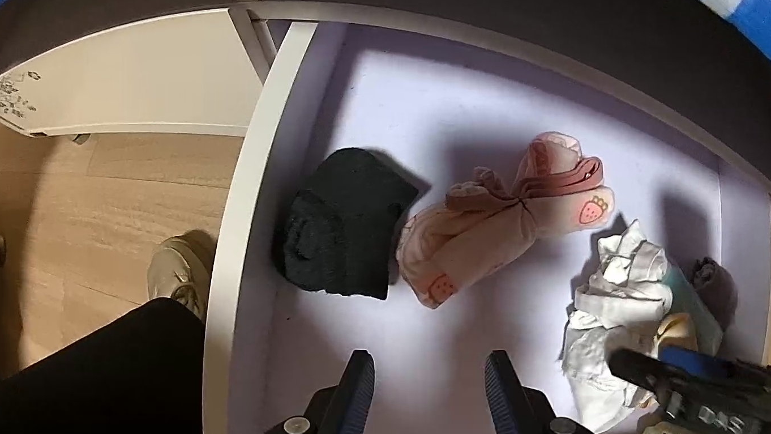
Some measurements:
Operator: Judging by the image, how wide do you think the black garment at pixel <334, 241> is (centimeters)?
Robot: 6.8 cm
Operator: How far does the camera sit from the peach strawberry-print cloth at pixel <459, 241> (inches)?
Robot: 8.0 in
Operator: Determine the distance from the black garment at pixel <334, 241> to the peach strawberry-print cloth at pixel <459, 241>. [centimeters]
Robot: 7.6 cm
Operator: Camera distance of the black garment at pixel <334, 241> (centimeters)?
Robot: 20.9 cm
